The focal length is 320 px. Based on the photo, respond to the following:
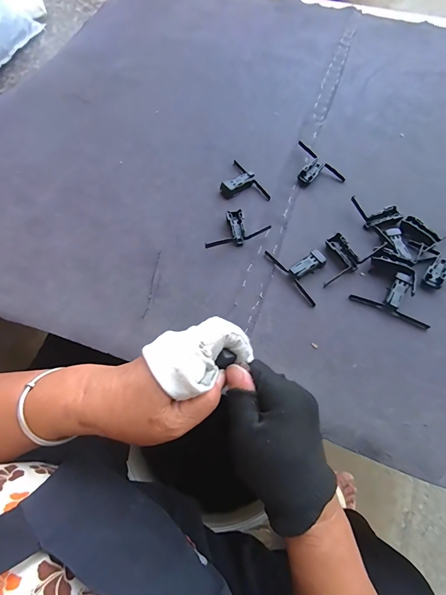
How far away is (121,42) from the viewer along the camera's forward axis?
62.2 cm

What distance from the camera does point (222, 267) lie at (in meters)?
0.382

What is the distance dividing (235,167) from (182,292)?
0.712 feet

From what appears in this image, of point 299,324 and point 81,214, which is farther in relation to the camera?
point 81,214

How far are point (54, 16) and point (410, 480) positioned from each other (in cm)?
140.9

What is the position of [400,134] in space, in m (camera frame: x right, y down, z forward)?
(0.276, -0.254, 0.503)

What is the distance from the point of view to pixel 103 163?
46.6cm

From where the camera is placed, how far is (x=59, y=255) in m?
0.388

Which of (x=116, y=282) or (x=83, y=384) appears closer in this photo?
(x=83, y=384)

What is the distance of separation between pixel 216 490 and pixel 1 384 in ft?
1.345

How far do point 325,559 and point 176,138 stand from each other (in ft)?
1.718

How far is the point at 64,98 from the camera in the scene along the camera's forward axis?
1.730 feet

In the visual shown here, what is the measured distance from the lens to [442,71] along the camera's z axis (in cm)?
58.5

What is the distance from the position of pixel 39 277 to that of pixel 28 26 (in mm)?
726

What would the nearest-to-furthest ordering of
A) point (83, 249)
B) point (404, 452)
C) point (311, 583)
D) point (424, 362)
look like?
point (311, 583) < point (404, 452) < point (424, 362) < point (83, 249)

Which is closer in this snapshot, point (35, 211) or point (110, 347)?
point (110, 347)

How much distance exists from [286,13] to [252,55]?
0.207m

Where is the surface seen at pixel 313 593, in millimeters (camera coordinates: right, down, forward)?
(60, 196, 214)

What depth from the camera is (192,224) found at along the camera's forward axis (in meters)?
0.412

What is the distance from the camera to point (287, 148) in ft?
1.577

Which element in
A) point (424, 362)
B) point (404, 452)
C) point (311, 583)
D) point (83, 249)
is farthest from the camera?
point (83, 249)

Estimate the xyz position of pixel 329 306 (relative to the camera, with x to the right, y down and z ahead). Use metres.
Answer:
(0.118, 0.010, 0.358)

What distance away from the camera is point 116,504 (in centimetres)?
24.7
